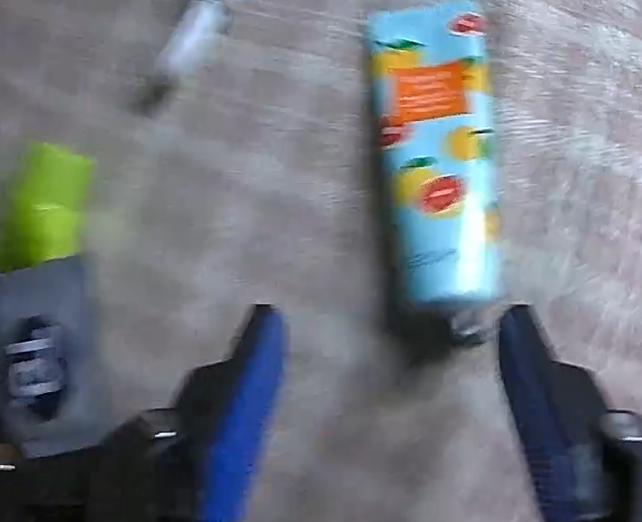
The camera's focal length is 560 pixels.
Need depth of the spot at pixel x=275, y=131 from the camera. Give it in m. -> Somewhere near 0.211 m.
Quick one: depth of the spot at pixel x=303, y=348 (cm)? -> Roughly 19.4 cm from the viewpoint.
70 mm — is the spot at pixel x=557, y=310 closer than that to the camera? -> No.
